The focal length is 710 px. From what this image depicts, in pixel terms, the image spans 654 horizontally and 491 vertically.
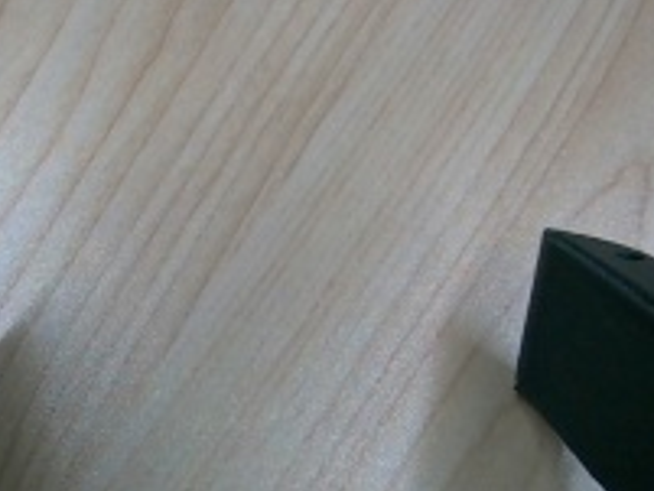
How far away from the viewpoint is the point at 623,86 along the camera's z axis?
14.0 centimetres

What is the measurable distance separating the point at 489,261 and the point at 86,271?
0.063m

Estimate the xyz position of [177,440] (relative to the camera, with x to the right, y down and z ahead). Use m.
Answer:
(-0.021, 0.027, 0.095)

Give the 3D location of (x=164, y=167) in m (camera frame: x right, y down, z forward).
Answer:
(-0.027, -0.013, 0.116)

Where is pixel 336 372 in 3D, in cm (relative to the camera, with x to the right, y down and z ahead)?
(0.1, 1.8, 10.4)

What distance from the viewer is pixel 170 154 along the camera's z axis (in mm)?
117

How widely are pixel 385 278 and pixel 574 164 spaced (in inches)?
1.61

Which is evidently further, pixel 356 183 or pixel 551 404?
pixel 356 183

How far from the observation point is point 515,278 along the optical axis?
0.383ft

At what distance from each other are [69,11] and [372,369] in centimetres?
8.6

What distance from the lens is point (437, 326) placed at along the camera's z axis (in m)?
0.111

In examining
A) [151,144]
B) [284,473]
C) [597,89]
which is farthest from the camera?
[597,89]

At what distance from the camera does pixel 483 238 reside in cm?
11.9

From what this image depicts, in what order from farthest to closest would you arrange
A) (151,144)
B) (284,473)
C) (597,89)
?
(597,89)
(151,144)
(284,473)

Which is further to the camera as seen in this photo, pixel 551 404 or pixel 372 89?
pixel 372 89

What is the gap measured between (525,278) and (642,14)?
6.6 cm

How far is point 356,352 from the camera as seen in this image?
4.19 inches

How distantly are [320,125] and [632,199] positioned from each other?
0.053 meters

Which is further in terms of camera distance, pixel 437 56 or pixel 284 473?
pixel 437 56

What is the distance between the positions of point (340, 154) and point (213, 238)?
27 mm

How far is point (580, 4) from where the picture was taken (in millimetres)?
148

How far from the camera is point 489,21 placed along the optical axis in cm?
14.3

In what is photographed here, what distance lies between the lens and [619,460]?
81 mm
